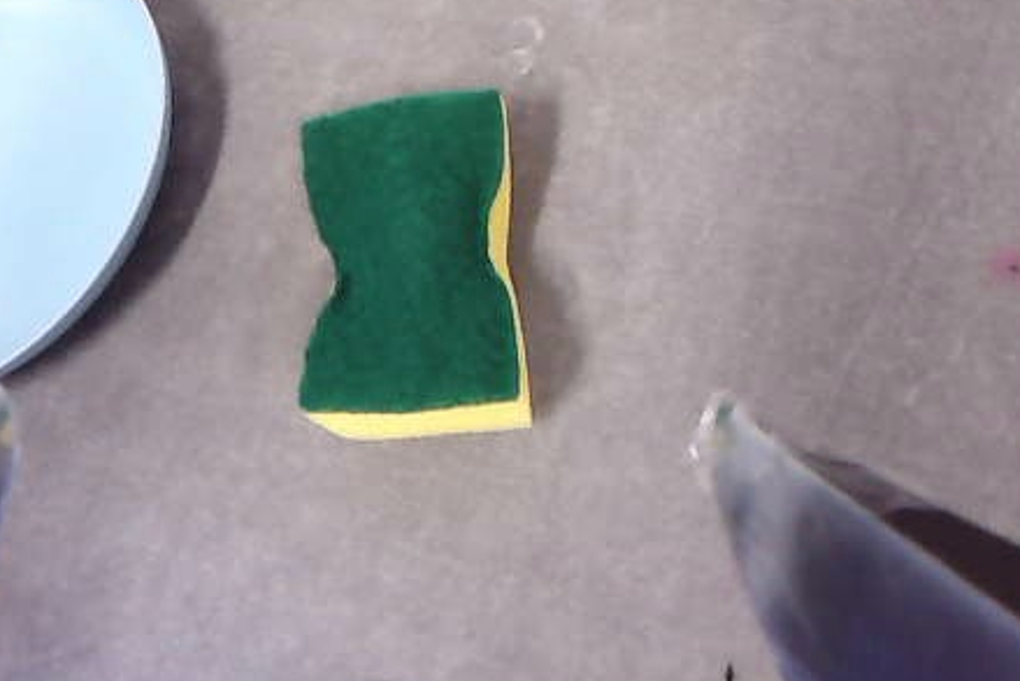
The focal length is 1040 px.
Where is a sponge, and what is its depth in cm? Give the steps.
Position in the image: (417, 352)
Edge pixels: (391, 101), (418, 435)
Apparent size = √((418 − 391)² + (435 − 101)²) = 335 px
Actual size ≈ 10.4 cm
Distance from the camera = focal length × actual size / apparent size = 1040 × 10.4 / 335 = 32.3 cm
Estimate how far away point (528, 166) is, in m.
0.35
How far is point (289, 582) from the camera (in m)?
0.33
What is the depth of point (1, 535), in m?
0.37
